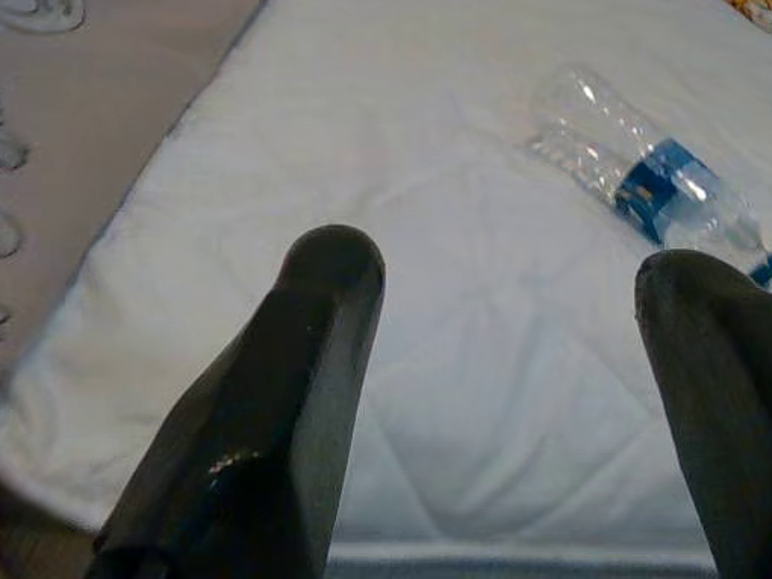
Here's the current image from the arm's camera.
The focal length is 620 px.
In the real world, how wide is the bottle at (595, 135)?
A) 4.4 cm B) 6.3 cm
B)
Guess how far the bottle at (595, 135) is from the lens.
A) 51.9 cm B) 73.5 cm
A)
